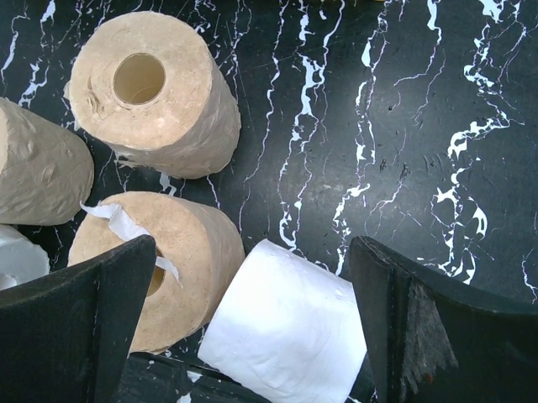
Would the test x > width / 2 evaluate to true for the white roll at (x=23, y=259)? no
Suppose the gripper picks items starting from the bottom of the frame and working up. Which of the loose-sheet roll at (x=284, y=336) or the tan roll at (x=45, y=161) does it pick first? the loose-sheet roll
If the tan roll at (x=45, y=161) drifted to the left in the image, would it gain clearance from the loose-sheet roll at (x=284, y=336)? yes
Measuring how far the loose-sheet roll at (x=284, y=336) is from the white roll at (x=23, y=259), with the tape's end hooked on the loose-sheet roll at (x=284, y=336), which way does the tape run across the photo: right or left? left
